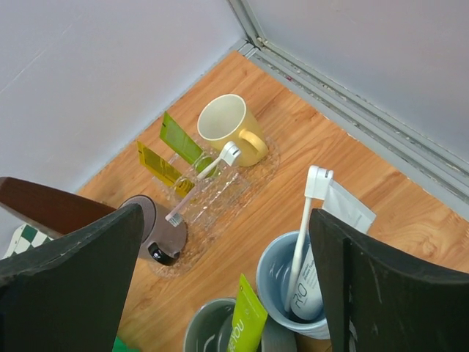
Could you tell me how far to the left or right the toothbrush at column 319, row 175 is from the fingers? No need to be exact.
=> 3 inches right
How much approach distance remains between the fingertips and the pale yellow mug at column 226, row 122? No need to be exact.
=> roughly 12 inches
